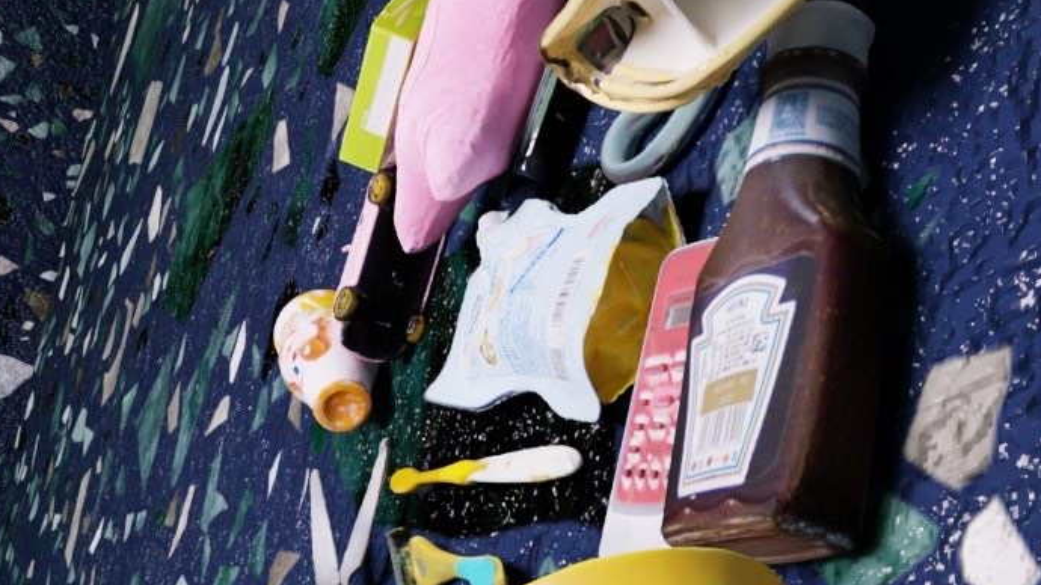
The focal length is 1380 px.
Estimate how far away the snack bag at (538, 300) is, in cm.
65.0
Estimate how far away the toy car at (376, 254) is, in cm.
82.5
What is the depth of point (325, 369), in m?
0.834
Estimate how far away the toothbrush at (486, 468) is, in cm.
68.8
